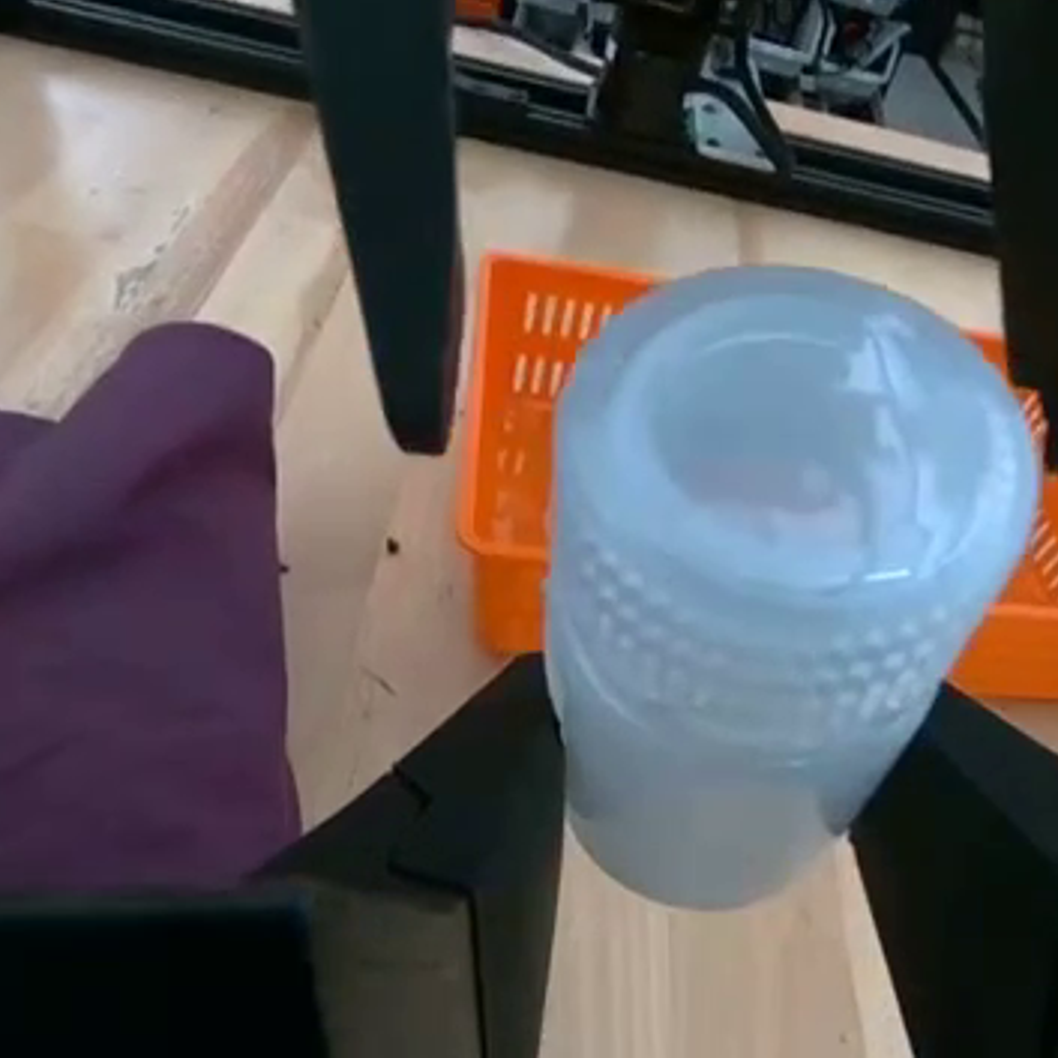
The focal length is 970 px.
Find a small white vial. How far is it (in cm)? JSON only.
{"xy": [780, 582], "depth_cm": 5.9}
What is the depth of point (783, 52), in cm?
204.9
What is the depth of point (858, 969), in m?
0.239
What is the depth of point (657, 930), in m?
0.236
